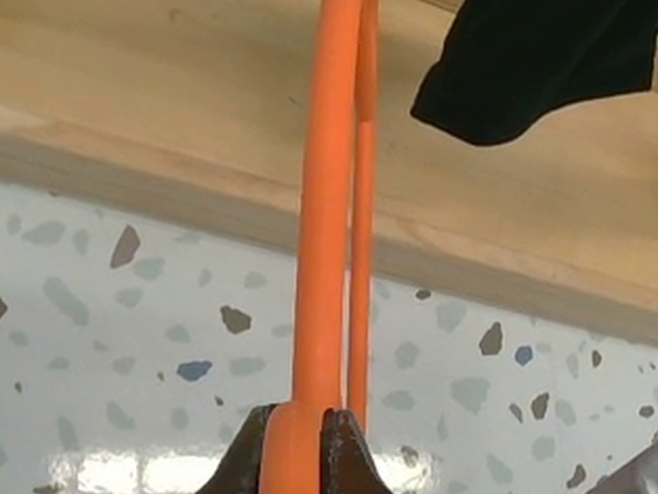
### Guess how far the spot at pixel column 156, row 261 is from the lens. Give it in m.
0.469 m

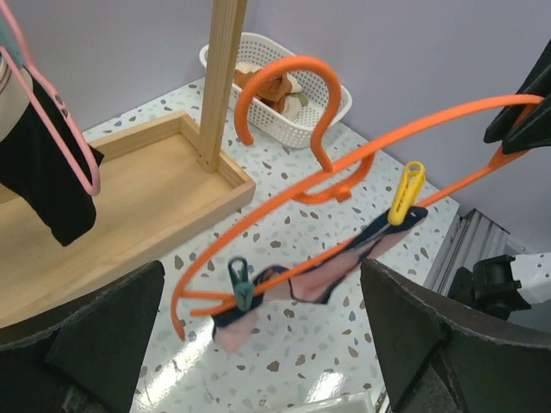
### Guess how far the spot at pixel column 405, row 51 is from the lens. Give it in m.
0.719 m

